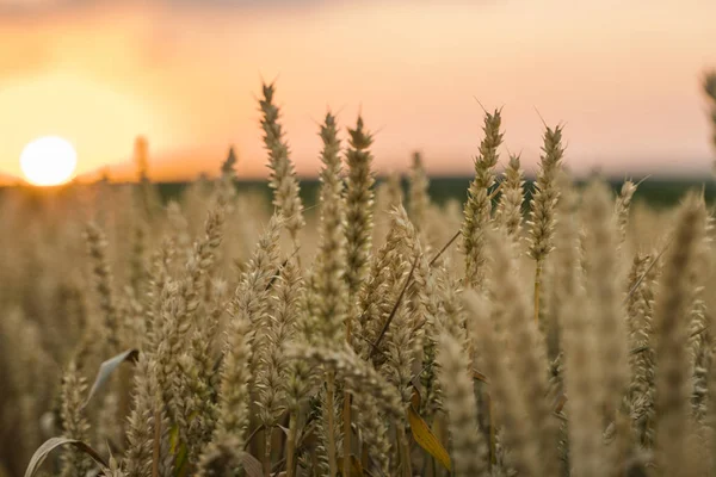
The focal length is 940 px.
Quick sanity check: the dry curled leaf seen at (427, 438) more than 800 millimetres out from the camera? Answer yes or no.
no

which one closer to camera, the spot at (118, 338) or the spot at (639, 276)?
the spot at (639, 276)

From the camera's point of view, is the spot at (118, 313) more than 500 millimetres away? Answer yes or no.
yes

Give an estimate of the distance between the dry curled leaf seen at (427, 438) and the spot at (285, 211).
163 millimetres

i need the depth for the spot at (285, 211)
585 millimetres

